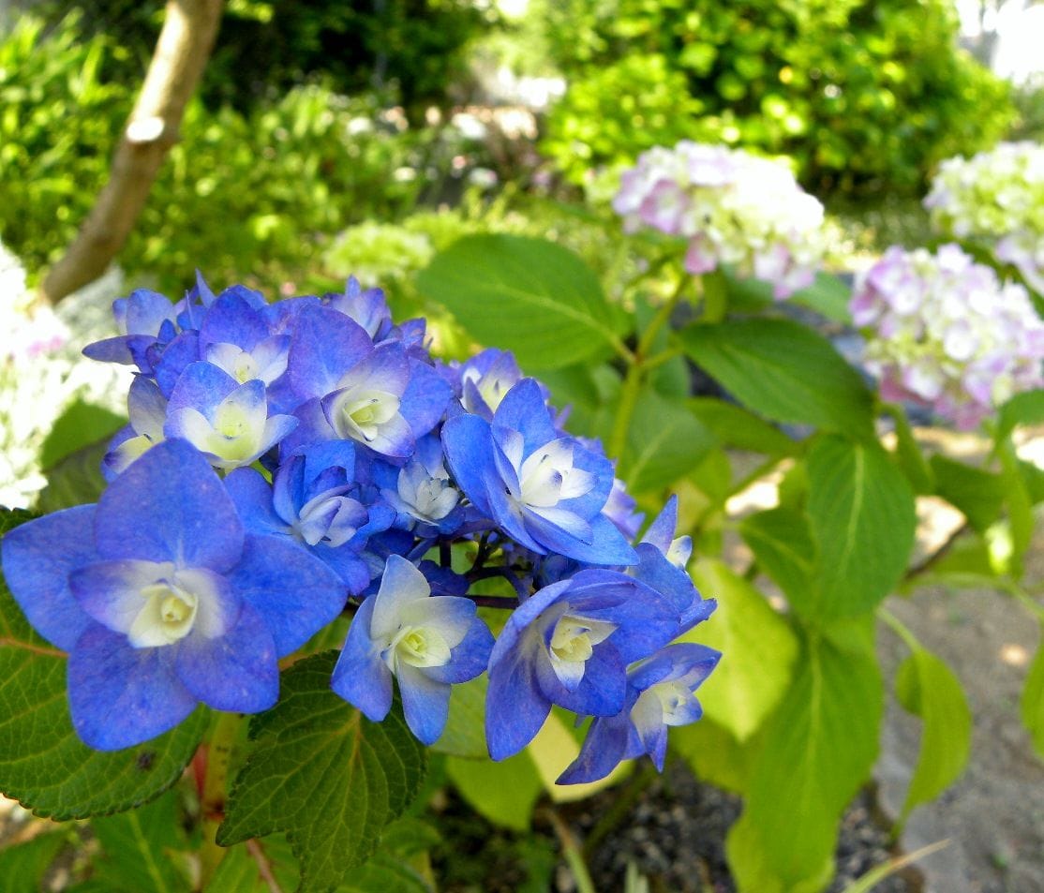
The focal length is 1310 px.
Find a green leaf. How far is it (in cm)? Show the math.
Pixel: (525, 299)
Edge pixels: (431, 261), (619, 336)
Size in the image = √((619 - 431)² + (336 - 261)²) = 202 px
Physical size ≈ 10.2 cm
Depth = focal length × physical size / size in the image = 1310 × 10.2 / 202 = 66.1 cm
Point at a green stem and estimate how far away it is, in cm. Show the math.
Pixel: (641, 371)
Edge pixels: (610, 454), (683, 276)
Size in the image = √((683 - 610)² + (454 - 276)²) = 192 px
Physical size ≈ 9.8 cm
Depth = focal length × physical size / size in the image = 1310 × 9.8 / 192 = 66.9 cm
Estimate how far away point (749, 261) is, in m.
0.666
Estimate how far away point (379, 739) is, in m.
0.371
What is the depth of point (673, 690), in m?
0.367
